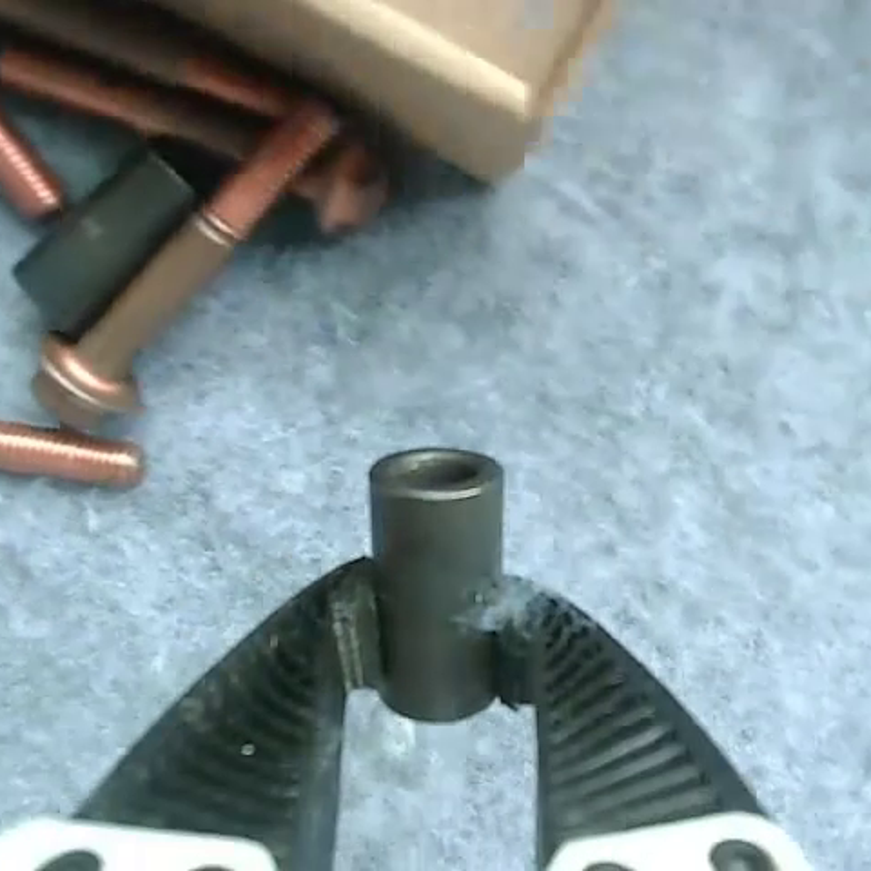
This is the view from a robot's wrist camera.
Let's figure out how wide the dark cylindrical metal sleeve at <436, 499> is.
about 1.6 cm
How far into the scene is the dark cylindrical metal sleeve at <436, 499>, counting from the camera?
about 10.3 cm
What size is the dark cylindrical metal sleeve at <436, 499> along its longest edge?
about 3.8 cm
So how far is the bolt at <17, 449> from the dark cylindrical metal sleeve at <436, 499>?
about 9.8 cm
